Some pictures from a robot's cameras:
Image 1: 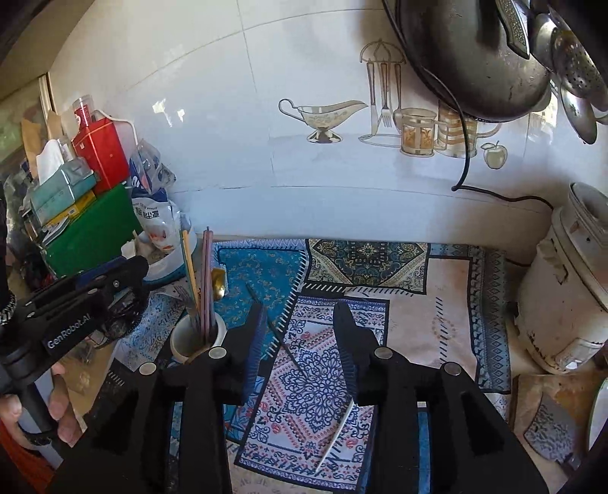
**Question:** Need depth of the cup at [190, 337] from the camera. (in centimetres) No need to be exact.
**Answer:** 32 cm

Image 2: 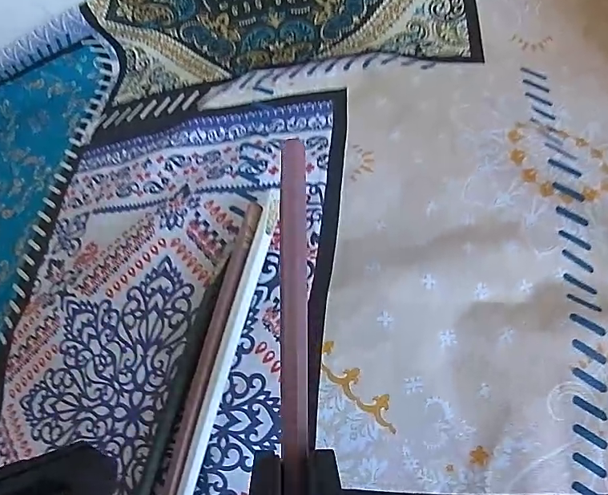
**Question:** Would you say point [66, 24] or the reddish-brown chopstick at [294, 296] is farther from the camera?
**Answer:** Point [66, 24]

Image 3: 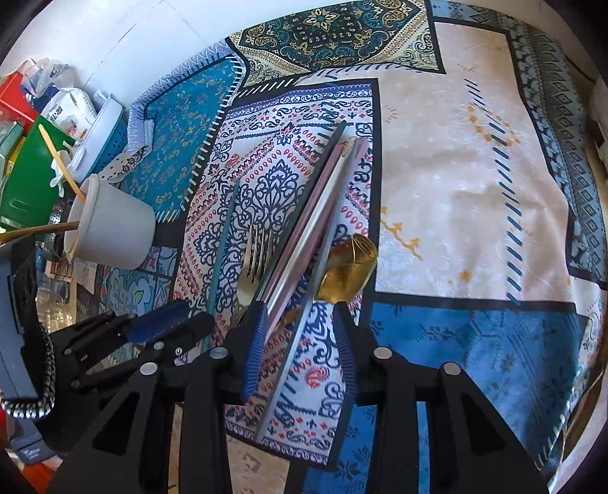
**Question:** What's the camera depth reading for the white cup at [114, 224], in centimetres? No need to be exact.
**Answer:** 18 cm

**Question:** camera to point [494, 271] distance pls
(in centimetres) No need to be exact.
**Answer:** 11 cm

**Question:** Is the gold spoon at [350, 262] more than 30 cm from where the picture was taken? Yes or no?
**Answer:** No

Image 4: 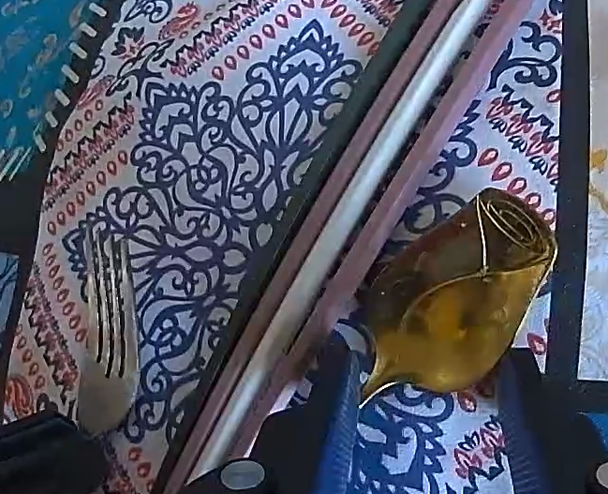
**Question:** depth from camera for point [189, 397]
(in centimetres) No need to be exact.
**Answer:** 15 cm

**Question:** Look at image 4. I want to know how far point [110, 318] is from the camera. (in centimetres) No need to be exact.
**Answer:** 17 cm

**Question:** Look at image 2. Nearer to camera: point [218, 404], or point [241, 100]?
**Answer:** Point [218, 404]

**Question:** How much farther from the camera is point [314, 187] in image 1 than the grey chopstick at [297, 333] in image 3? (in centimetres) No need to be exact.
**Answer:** 25 cm

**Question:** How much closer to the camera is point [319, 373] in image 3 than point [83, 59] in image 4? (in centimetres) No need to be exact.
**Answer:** 7 cm

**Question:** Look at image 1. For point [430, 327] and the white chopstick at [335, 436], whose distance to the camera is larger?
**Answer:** Point [430, 327]

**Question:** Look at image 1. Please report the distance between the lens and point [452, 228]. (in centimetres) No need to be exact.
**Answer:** 36 cm

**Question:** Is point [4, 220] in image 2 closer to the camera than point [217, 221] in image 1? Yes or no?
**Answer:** Yes

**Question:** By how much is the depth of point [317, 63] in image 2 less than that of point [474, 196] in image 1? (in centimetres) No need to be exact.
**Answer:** 4 cm

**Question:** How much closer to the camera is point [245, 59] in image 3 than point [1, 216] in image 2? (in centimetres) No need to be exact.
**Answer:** 7 cm

